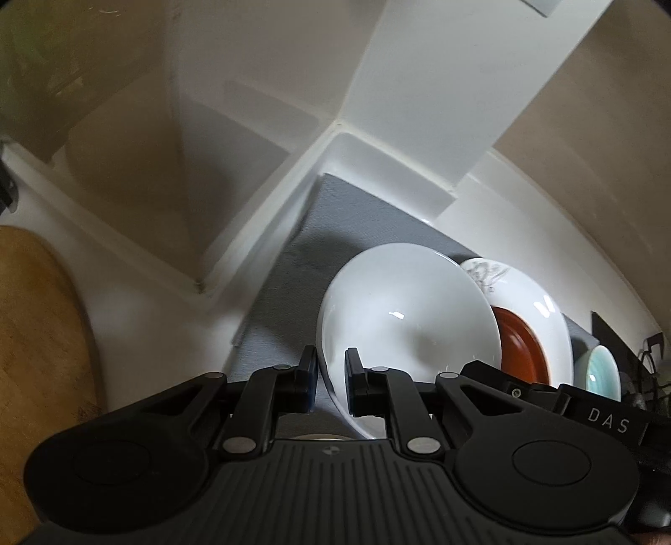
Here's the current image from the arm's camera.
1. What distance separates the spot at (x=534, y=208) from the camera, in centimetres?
41.2 cm.
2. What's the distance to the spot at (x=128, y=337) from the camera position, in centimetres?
21.1 cm.
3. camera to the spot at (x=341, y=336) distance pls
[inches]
6.9 in.
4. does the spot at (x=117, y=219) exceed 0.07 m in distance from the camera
Yes.
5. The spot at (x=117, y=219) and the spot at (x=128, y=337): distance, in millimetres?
95 mm.
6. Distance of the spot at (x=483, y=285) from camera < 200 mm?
No.
